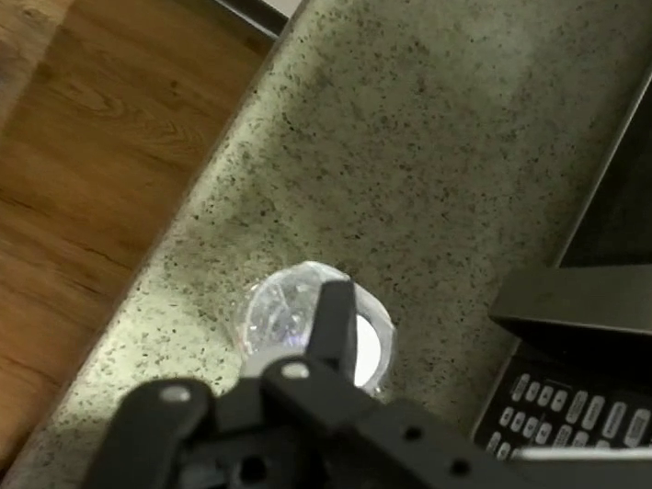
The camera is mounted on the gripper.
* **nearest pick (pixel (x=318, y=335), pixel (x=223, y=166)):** pixel (x=318, y=335)
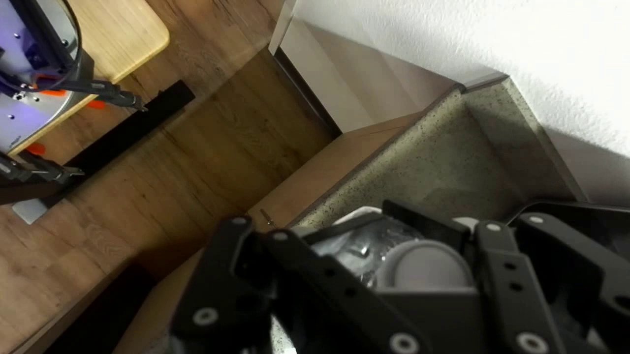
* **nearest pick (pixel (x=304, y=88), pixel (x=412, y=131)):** pixel (x=412, y=131)
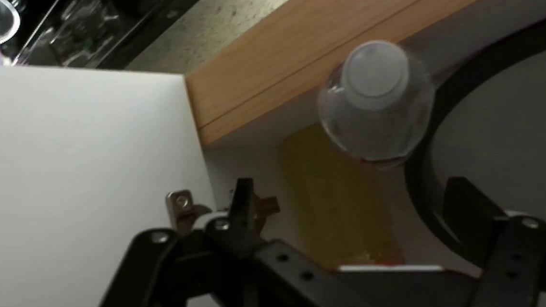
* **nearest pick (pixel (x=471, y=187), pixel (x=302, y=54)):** pixel (x=471, y=187)
